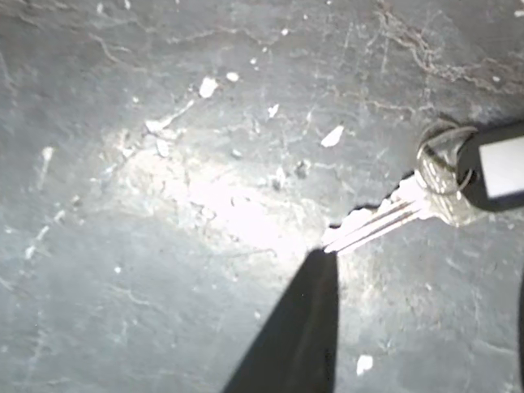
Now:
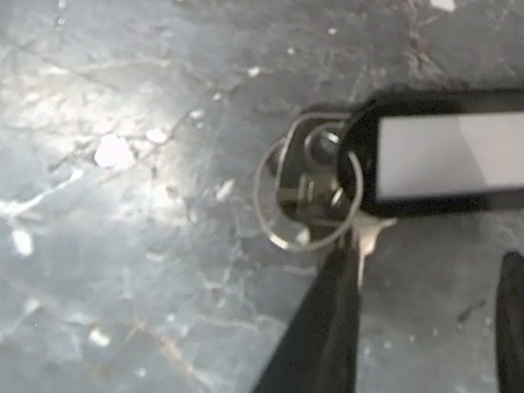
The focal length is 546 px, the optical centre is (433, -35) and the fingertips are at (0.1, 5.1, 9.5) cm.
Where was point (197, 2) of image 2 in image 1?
out of view
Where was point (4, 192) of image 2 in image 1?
[152, 115]
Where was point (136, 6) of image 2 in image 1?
out of view
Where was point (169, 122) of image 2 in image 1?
[239, 67]
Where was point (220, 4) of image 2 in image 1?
out of view
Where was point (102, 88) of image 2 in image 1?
[201, 48]
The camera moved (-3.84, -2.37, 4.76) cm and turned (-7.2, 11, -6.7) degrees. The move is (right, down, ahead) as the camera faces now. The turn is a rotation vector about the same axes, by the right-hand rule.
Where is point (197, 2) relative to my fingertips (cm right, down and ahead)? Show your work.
In image 1: out of view, so can't triangulate
Depth ~ 8.6 cm
Right of the camera = (x - centre x) * depth / focal length = (197 - 433) * 8.6 / 546 = -3.7 cm
Down from the camera = (y - centre y) * depth / focal length = (2 - (-35)) * 8.6 / 546 = 0.6 cm
Offset = (right, down, depth) - fingertips = (-3.7, 0.6, 8.6) - (0.1, 5.1, 9.5) = (-3.8, -4.5, -0.9) cm
Between the fingers? no
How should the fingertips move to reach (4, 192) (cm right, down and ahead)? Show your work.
In image 1: (152, 115)
Lens distortion: small
With the camera's turn undone = (152, 115) rotated by (7.2, -11, 6.7) degrees = (-2, 15)
Shift in y = 15 - 192 = -177 px
Pixels from centre = 15 - (-35) = 50 px
Depth = (focal length * move down - pixels from centre * move ahead) / shift = (546 * (-2.37) - 50 * 4.76) / (-177) = (-1294.02 - 238) / (-177) = -1532.02 / (-177) = 8.7 cm
Right of the camera ~ -6.8 cm
Down from the camera ~ 3.4 cm
Offset = (right, down, depth) - fingertips = (-6.8, 3.4, 8.7) - (0.1, 5.1, 9.5) = (-6.9, -1.7, -0.8) cm
Between the fingers? no
